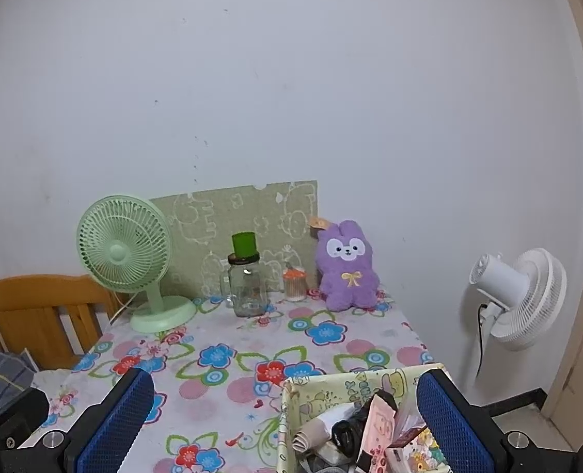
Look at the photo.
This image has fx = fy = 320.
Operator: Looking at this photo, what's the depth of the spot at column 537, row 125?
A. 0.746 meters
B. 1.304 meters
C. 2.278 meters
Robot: A.
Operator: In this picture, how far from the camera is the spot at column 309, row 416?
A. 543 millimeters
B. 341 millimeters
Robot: B.
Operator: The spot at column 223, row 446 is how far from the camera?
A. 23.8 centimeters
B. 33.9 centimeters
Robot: B.
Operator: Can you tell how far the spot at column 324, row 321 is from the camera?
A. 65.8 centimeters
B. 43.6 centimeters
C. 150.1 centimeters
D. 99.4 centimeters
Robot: A.
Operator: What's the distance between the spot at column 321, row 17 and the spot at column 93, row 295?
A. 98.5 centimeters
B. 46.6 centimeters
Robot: A.
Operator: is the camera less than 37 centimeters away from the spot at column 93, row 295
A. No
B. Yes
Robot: A.
